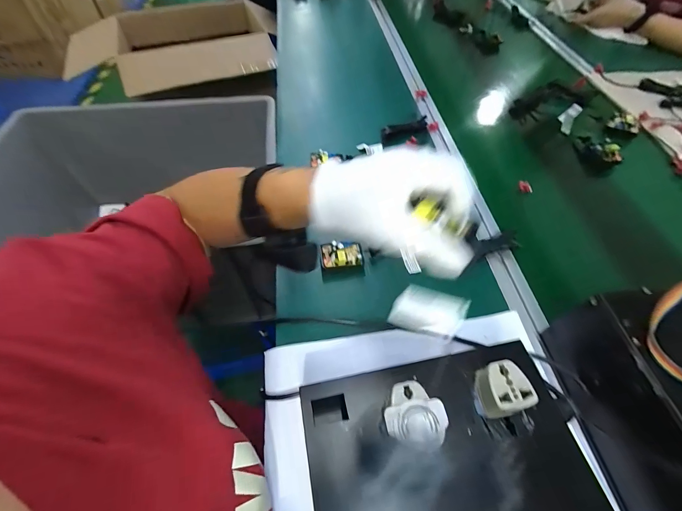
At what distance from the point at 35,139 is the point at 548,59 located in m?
1.423

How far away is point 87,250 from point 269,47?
1.087 m

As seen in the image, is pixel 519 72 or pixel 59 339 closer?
pixel 59 339

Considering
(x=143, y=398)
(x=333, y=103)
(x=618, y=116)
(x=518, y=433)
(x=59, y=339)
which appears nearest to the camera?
(x=59, y=339)

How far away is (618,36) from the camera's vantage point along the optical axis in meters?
0.884

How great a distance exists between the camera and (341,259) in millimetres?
417

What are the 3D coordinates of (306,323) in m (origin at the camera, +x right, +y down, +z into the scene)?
(-0.041, 0.081, 0.378)

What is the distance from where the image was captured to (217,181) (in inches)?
11.89

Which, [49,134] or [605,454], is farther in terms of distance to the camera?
[49,134]

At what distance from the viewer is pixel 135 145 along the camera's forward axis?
0.715 metres

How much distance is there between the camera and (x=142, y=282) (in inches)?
9.85

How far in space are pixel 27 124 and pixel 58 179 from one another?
12.3 centimetres

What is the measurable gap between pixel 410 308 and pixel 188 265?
0.673ft

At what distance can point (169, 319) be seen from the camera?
0.264m

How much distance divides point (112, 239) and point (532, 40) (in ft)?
4.217

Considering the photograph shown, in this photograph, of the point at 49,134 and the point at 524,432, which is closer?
the point at 524,432

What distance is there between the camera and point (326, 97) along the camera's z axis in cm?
135.6

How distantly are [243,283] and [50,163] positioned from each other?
594mm

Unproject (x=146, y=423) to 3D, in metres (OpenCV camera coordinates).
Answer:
(-0.126, 0.109, 0.205)

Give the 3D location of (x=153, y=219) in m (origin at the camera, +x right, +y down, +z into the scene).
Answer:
(-0.167, -0.032, 0.282)

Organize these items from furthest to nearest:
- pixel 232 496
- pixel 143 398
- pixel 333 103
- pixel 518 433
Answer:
pixel 333 103, pixel 518 433, pixel 232 496, pixel 143 398

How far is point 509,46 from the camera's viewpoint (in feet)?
3.633

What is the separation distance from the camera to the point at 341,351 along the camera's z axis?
375 mm
